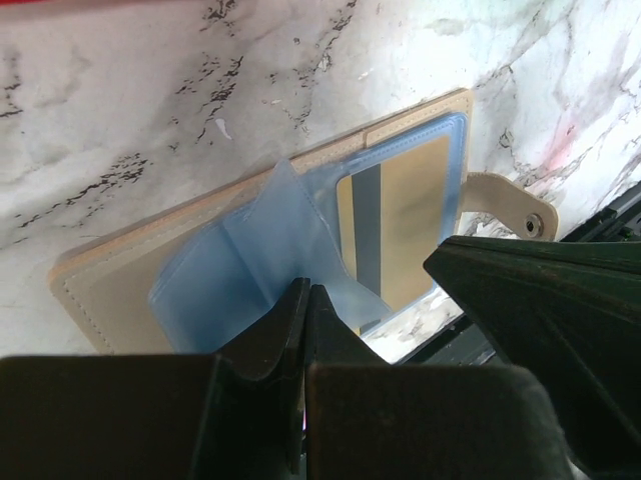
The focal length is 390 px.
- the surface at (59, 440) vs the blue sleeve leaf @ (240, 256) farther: blue sleeve leaf @ (240, 256)
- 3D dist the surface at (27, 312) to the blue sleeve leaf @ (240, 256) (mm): 58
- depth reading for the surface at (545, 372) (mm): 118
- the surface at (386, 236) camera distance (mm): 162
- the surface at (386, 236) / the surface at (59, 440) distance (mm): 141
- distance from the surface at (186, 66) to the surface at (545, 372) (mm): 131
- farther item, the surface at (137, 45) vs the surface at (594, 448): surface at (594, 448)
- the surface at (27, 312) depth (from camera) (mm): 99
